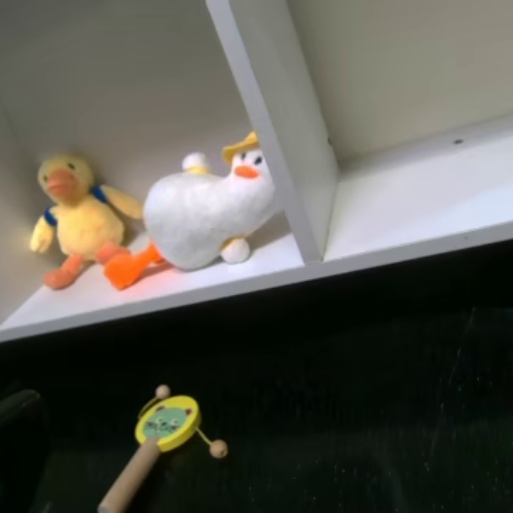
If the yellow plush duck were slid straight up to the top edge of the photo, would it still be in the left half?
yes

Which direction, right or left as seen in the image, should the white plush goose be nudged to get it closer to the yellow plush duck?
left

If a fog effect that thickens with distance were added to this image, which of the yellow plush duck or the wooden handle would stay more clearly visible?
the wooden handle

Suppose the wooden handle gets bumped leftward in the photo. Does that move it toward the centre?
no

